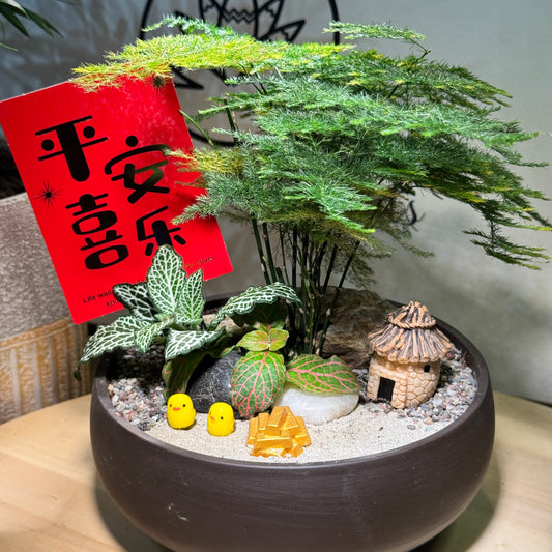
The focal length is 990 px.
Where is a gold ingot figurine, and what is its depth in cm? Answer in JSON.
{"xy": [278, 433], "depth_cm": 52.1}
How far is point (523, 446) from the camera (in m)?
0.643
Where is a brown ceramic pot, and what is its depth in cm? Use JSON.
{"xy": [296, 490], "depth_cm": 48.2}
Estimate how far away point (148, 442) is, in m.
0.506
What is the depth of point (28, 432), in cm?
66.5
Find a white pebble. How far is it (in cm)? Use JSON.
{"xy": [317, 404], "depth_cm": 55.7}
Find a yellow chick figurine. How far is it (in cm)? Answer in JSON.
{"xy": [180, 411], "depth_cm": 54.2}
